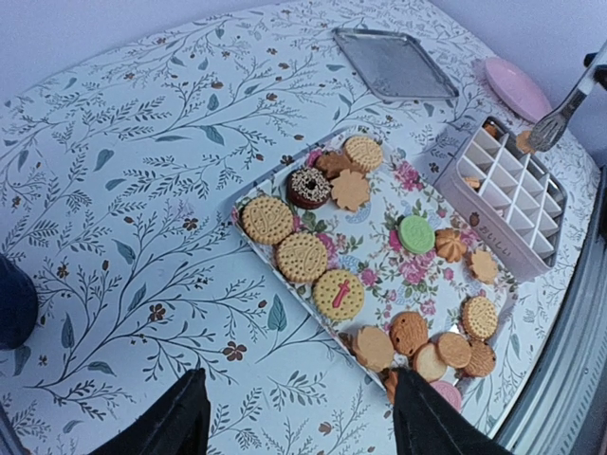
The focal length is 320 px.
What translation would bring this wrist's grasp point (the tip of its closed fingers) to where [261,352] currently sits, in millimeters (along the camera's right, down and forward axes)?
(-34, 59, 168)

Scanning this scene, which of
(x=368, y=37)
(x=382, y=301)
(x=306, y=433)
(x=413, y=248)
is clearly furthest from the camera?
(x=368, y=37)

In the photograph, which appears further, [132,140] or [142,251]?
[132,140]

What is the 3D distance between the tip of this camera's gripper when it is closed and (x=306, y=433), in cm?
19.2

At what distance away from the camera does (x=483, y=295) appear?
1.078 ft

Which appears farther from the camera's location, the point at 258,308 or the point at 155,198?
the point at 155,198

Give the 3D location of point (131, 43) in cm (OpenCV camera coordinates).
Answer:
(-26.3, -27.9, 40.1)

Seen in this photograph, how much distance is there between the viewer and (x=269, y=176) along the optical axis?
12.65 inches

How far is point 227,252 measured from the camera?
29.5 cm

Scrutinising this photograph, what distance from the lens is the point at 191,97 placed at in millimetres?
370

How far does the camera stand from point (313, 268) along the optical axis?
290 millimetres

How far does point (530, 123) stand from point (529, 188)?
0.276 meters

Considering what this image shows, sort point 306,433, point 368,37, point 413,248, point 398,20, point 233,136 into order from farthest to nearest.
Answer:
1. point 398,20
2. point 368,37
3. point 233,136
4. point 413,248
5. point 306,433

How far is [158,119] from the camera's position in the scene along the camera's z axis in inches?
13.61

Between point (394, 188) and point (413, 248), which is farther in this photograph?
point (394, 188)

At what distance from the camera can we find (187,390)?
3.07 inches

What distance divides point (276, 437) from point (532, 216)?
390 mm

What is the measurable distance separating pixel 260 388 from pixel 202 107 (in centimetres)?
31.6

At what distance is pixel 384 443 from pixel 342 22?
651 mm

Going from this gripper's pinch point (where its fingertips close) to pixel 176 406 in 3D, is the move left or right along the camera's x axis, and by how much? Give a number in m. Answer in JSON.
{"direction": "left", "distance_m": 0.032}

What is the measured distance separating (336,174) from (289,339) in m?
0.176

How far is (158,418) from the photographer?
6.3 centimetres

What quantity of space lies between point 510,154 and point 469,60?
1.142ft

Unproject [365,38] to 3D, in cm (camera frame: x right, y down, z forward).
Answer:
(11.8, -33.7, 51.7)

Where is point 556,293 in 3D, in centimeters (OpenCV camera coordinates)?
(36.9, 10.2, 36.0)

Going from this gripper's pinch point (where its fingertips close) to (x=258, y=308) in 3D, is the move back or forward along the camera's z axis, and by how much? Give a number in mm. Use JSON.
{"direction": "forward", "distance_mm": 185}

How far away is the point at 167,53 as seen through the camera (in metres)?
0.401
